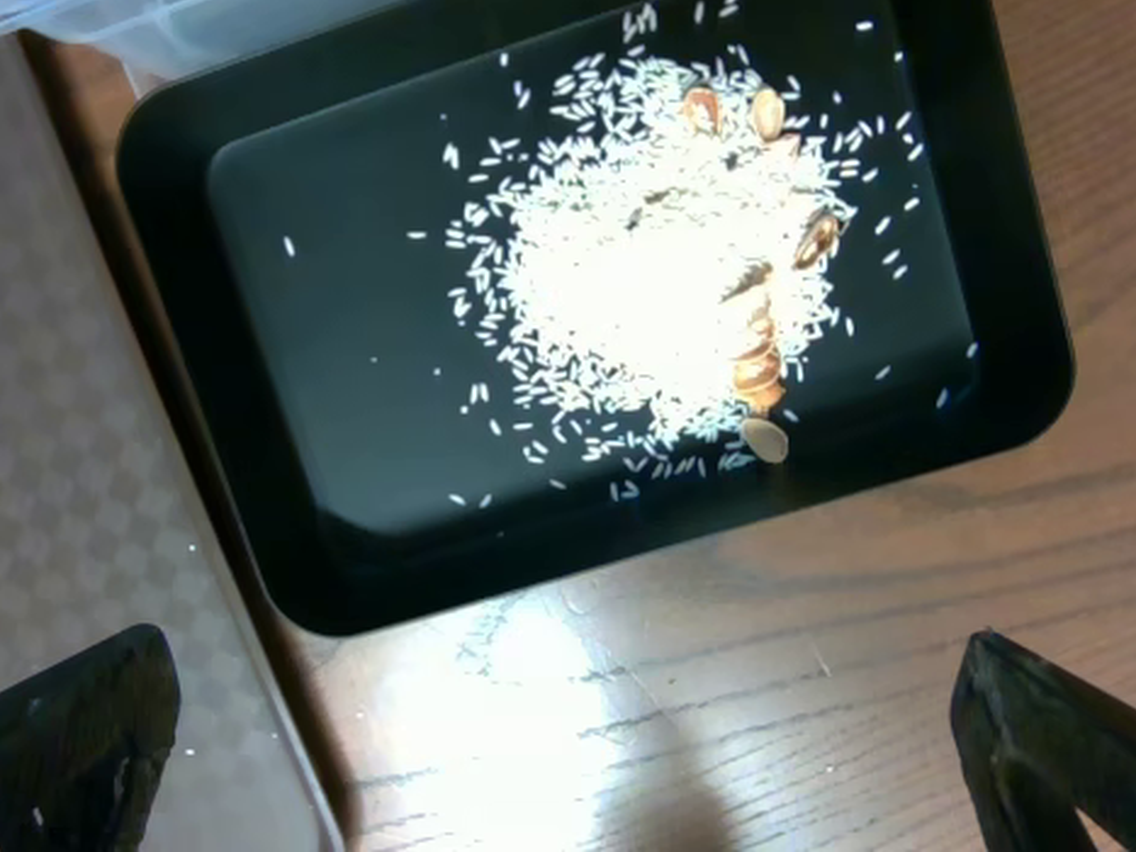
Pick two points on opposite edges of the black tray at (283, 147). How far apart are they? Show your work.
Real size: about 27.6 cm
Opposite edges: (188, 368), (1017, 135)
Size in the image = sqrt((1017 - 188)^2 + (368 - 135)^2) = 861 px
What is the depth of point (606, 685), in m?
0.31
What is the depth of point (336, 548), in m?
0.30
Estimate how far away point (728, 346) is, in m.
0.28
